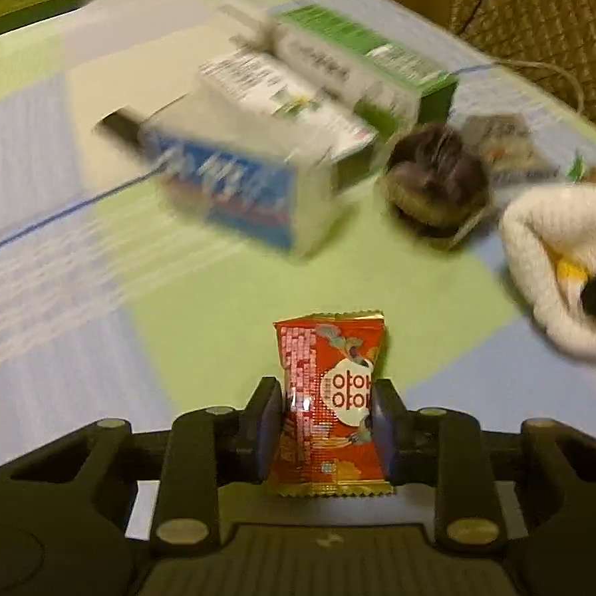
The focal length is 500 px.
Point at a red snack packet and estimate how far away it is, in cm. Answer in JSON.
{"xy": [328, 355], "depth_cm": 14.8}
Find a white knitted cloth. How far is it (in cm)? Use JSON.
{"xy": [591, 226], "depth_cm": 16.5}
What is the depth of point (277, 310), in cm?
21.0
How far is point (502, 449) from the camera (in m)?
0.089
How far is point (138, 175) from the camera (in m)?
0.263
